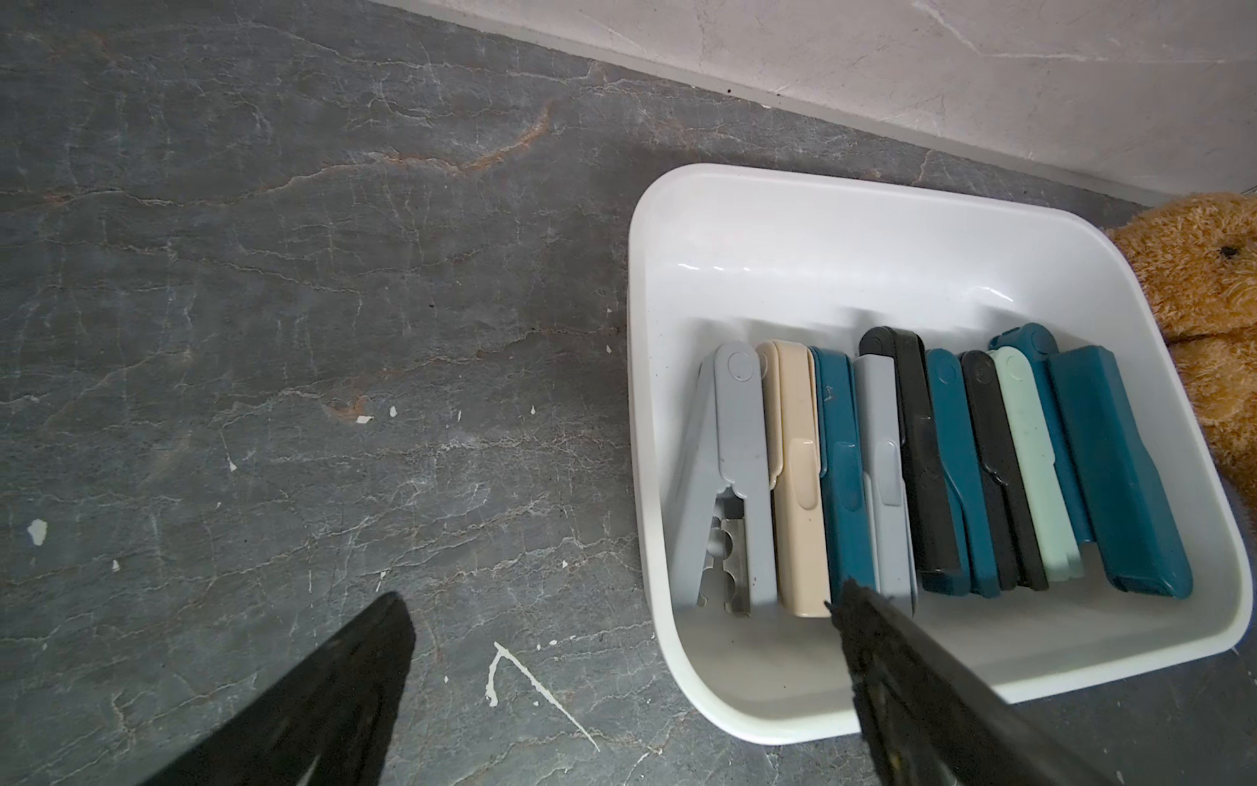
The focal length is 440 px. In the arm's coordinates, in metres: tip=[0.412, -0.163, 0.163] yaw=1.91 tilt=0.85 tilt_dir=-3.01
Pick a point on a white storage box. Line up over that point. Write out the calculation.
White storage box: pixel (761, 255)
Spot straight below the gripper: (563, 583)
Error right in the image ≈ 0.120 m
Error up in the image ≈ 0.189 m
Image right, in the arm's axes = (cos(yaw), sin(yaw)) = (cos(1.91), sin(1.91)) = (-0.333, 0.943)
Image up, in the arm's axes = (-sin(yaw), cos(yaw)) = (-0.943, -0.333)
Move = error right · image right + error up · image up = 0.120 · (-0.333, 0.943) + 0.189 · (-0.943, -0.333) = (-0.218, 0.050) m
Target = tip + move = (0.412, -0.163) + (-0.218, 0.050) = (0.194, -0.113) m
Length of the move = √((-0.218)² + 0.050²) = 0.224 m
Lined up before moving (within 0.02 m)? 0.224 ≥ 0.02, so no
